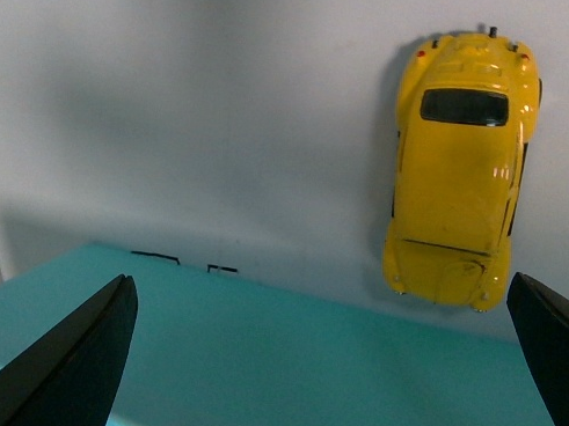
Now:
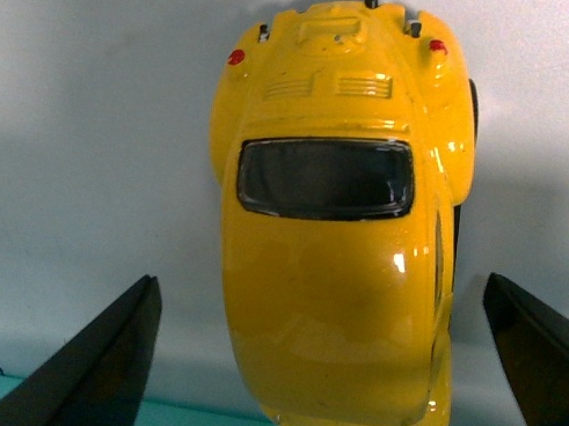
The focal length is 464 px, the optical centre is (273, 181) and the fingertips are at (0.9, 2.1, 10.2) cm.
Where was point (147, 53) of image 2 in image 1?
[358, 53]
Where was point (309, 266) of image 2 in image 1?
[454, 145]
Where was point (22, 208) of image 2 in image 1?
[244, 141]
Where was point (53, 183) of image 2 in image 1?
[272, 126]
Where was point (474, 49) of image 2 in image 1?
[543, 65]
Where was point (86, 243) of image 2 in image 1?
[279, 168]
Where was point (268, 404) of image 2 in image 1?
[402, 246]
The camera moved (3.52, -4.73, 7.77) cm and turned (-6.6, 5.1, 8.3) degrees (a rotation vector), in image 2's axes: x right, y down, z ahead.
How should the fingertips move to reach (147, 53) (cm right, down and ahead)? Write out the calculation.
Same point in image 1: (358, 53)
Lens distortion: small
With the camera's turn undone = (358, 53) rotated by (6.6, -5.1, -8.3) degrees = (295, -13)
Shift in x = 295 - 147 = 148 px
Pixels from centre = 295 - 273 = 22 px
Depth = (focal length * move right - pixels from centre * move ahead) / shift = (464 * 3.52 - 22 * 7.77) / 148 = (1633.28 - 170.94) / 148 = 1462.34 / 148 = 9.9 cm
Right of the camera = (x - centre x) * depth / focal length = (147 - 273) * 9.9 / 464 = -2.7 cm
Down from the camera = (y - centre y) * depth / focal length = (53 - 181) * 9.9 / 464 = -2.7 cm
From the fingertips = (right, down, depth) - fingertips = (-2.7, -2.7, 9.9) - (0.9, 2.1, 10.2) = (-3.6, -4.8, -0.3) cm
Would the fingertips close on that exact spot? no
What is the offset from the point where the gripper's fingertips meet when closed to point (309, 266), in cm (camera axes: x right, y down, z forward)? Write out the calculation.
Same point in image 1: (454, 145)
Lens distortion: small
With the camera's turn undone = (454, 145) rotated by (6.6, -5.1, -8.3) degrees = (400, 70)
Shift in y = 70 - 266 = -196 px
Pixels from centre = 70 - 181 = -111 px
Depth = (focal length * move down - pixels from centre * move ahead) / shift = (464 * (-4.73) - (-111) * 7.77) / (-196) = (-2194.72 - (-862.47)) / (-196) = -1332.25 / (-196) = 6.8 cm
Right of the camera = (x - centre x) * depth / focal length = (309 - 273) * 6.8 / 464 = 0.5 cm
Down from the camera = (y - centre y) * depth / focal length = (266 - 181) * 6.8 / 464 = 1.2 cm
From the fingertips = (right, down, depth) - fingertips = (0.5, 1.2, 6.8) - (0.9, 2.1, 10.2) = (-0.4, -0.9, -3.4) cm
Would the fingertips close on that exact spot? no
